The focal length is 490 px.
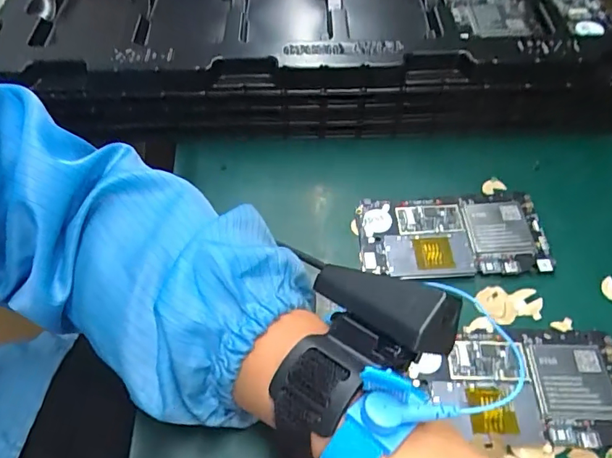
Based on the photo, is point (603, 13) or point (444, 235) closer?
point (444, 235)

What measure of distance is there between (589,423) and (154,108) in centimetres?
35.7

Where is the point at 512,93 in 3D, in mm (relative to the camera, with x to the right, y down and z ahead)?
(154, -102, 375)

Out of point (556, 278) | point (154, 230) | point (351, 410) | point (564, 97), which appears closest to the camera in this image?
point (351, 410)

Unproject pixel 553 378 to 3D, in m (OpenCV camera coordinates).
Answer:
(0.141, 0.086, 0.289)

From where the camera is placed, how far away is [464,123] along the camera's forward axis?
0.393 metres

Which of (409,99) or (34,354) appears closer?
(409,99)

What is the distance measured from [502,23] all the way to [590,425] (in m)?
0.298

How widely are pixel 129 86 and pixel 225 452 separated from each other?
0.874ft

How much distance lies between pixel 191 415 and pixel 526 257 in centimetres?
23.7

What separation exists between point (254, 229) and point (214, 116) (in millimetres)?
137

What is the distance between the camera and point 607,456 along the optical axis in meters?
0.272

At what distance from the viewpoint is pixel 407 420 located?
7.91 inches

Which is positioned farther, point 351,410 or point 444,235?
point 444,235

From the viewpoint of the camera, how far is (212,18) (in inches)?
16.35

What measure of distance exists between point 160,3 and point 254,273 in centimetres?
33.3

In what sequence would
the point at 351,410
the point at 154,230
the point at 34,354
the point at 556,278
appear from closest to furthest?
the point at 351,410 → the point at 154,230 → the point at 556,278 → the point at 34,354

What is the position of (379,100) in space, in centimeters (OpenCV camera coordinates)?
(5.7, -10.1, 38.6)

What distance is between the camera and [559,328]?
1.028 feet

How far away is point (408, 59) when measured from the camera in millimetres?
372

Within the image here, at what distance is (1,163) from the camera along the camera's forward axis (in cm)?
25.1

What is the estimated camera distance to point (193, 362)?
23.3 centimetres

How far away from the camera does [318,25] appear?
443 millimetres
